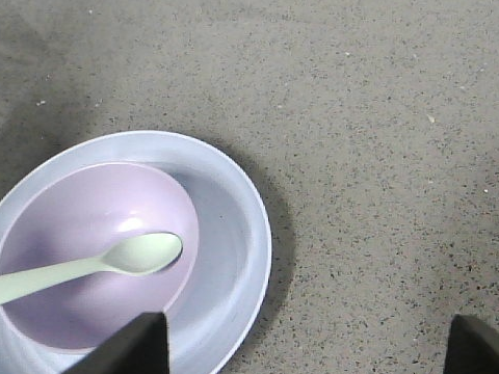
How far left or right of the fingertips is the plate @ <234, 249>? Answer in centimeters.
Probably 5.3 cm to the left.
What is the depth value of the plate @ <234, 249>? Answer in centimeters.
I'd estimate 36.9 cm.
